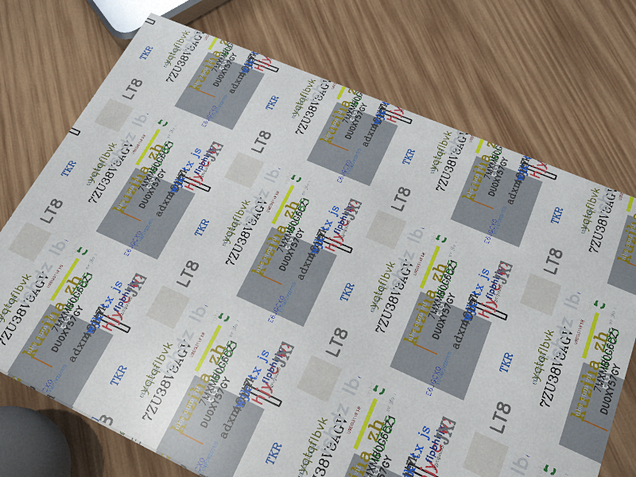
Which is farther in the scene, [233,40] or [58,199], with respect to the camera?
[233,40]

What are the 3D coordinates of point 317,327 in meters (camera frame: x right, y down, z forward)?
(0.000, 0.029, 0.183)

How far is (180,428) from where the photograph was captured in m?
0.17

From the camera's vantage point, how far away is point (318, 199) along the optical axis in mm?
198

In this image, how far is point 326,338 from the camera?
182 mm

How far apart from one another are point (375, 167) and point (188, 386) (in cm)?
10.0

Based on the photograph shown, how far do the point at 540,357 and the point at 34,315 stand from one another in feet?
0.55

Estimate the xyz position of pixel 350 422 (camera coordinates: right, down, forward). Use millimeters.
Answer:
(10, 58, 173)

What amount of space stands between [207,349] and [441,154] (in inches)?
4.27

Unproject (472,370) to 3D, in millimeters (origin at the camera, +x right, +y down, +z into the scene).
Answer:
(50, 42, 178)

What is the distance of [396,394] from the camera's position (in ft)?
0.58

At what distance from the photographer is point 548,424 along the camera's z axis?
17.2 centimetres

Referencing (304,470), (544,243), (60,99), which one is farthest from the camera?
(60,99)

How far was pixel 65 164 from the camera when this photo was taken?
0.20m

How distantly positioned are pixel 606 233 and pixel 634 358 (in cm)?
5.2

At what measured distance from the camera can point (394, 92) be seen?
247 mm

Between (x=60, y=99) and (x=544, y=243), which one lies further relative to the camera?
(x=60, y=99)

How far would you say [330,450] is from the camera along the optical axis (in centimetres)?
17.0

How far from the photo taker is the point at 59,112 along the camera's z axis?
246 millimetres

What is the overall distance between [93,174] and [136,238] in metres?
0.03

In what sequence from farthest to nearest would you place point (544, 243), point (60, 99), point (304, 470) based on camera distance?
1. point (60, 99)
2. point (544, 243)
3. point (304, 470)

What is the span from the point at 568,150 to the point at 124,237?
18.5 centimetres
